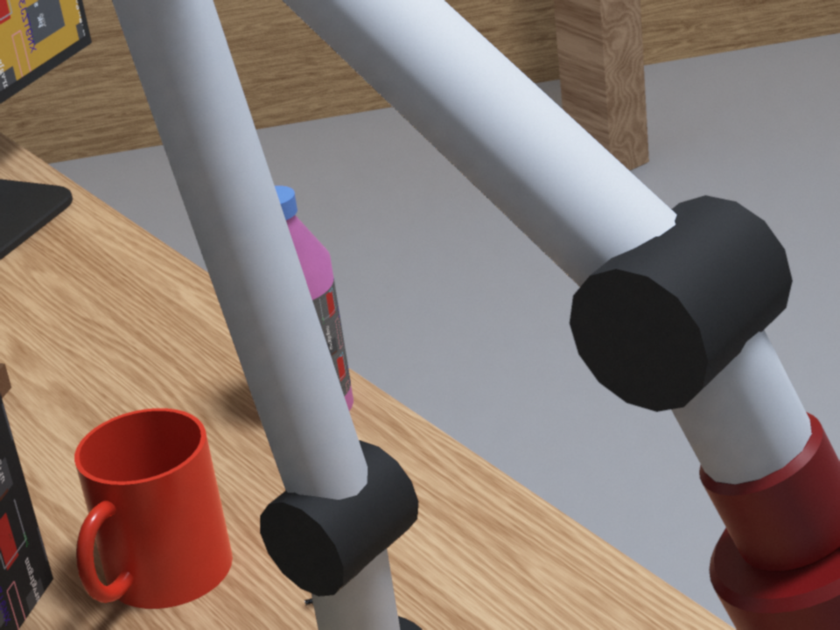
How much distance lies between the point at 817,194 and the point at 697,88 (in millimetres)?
572

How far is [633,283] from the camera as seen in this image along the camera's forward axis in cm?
60.5

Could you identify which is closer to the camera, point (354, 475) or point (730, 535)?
point (730, 535)

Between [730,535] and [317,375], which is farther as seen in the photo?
[317,375]

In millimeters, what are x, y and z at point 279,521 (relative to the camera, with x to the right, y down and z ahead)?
(-73, 107, 889)

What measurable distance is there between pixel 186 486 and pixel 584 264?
46.6 cm

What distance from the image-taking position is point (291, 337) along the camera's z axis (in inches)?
33.40

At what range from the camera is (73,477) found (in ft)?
3.95

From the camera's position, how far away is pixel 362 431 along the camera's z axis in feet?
3.97

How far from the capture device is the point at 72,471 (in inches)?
47.65

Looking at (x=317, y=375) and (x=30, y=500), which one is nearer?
(x=317, y=375)

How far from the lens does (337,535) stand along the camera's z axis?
2.857 ft

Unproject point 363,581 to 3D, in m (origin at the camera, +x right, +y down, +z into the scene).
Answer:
(-0.030, 0.141, 0.906)

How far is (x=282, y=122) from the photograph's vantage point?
12.489ft

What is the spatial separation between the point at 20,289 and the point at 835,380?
5.198 feet

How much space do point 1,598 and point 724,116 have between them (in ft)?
9.02

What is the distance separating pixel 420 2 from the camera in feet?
2.19

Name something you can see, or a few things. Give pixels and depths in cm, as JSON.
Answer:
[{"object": "mug", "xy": [153, 517], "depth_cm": 103.2}]
